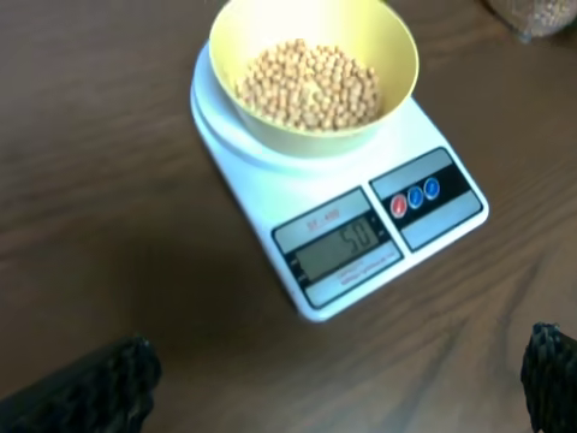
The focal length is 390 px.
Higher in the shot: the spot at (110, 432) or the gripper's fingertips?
In the shot, the gripper's fingertips appear higher than the spot at (110, 432).
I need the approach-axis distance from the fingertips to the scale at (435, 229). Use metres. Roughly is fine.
0.16 metres along the approach axis.
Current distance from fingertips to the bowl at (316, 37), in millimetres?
Distance is 239 millimetres.
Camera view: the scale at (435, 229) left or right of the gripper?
Right!
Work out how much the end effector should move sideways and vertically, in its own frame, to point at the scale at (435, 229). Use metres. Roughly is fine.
The gripper should go 0.06 metres right and 0.05 metres down.
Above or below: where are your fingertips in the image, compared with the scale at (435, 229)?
In the image, the fingertips are below the scale at (435, 229).
